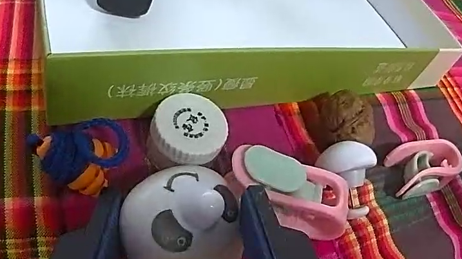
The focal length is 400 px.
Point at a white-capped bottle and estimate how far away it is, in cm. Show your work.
Position in the image: (189, 133)
Opposite edges: (148, 132), (228, 126)
Span in the image = sqrt((228 - 148)^2 + (132 - 126)^2) = 80 px
True span ≈ 2.9 cm
Distance from the camera = focal length * true span / span in the image = 400 * 2.9 / 80 = 14.5 cm
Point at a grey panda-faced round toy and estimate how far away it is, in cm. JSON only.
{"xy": [176, 239], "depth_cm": 10.7}
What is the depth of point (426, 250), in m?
0.145
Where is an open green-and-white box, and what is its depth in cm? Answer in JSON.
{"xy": [234, 72], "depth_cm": 14.8}
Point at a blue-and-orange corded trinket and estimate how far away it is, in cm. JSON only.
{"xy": [82, 155], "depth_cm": 12.1}
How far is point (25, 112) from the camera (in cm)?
14.4
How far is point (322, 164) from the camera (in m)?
0.147
